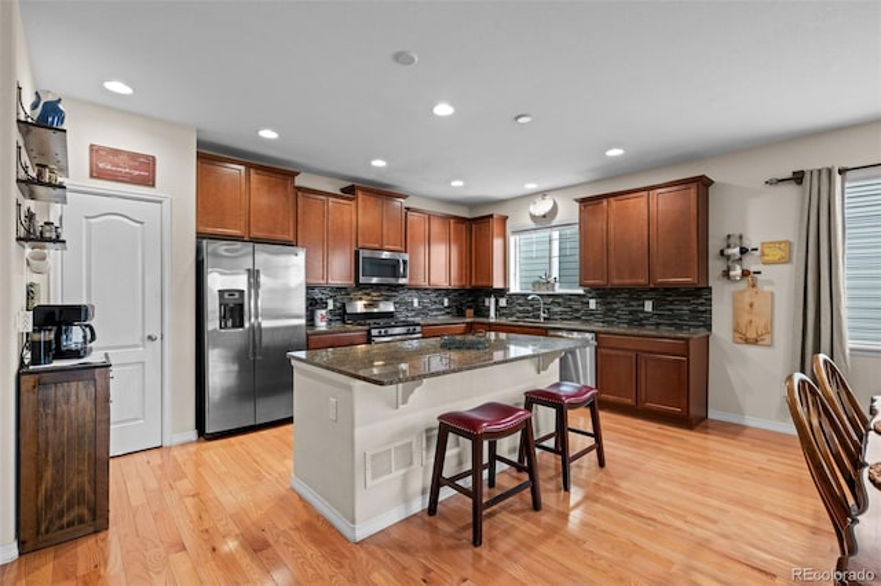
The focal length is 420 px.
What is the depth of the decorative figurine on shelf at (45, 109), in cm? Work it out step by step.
Edge pixels: (47, 91), (47, 126)
Physical span ≈ 18.0 cm
Apparent span = 126 − 91 = 35 px
Distance = focal length × physical span / apparent span = 420 × 18.0 / 35 = 216.0 cm
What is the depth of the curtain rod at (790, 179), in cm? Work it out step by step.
Edge pixels: (764, 181), (803, 181)
Physical span ≈ 34.4 cm
Apparent span = 803 − 764 = 39 px
Distance = focal length × physical span / apparent span = 420 × 34.4 / 39 = 370.5 cm
